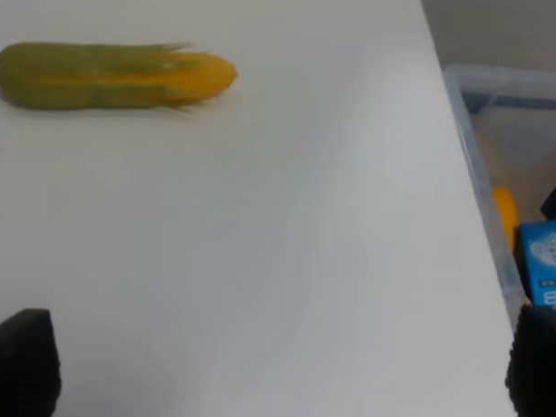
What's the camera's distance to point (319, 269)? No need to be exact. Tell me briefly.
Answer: The camera is 42 centimeters from point (319, 269).
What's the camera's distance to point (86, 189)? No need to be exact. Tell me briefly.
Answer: The camera is 43 centimeters from point (86, 189).
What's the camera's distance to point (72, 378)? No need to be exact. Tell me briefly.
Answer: The camera is 35 centimeters from point (72, 378).
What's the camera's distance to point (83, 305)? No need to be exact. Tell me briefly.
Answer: The camera is 38 centimeters from point (83, 305).
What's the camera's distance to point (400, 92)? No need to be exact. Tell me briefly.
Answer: The camera is 55 centimeters from point (400, 92).
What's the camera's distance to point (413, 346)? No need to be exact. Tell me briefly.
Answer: The camera is 40 centimeters from point (413, 346).
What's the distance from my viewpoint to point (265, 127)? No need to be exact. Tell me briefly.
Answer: The depth is 49 centimeters.
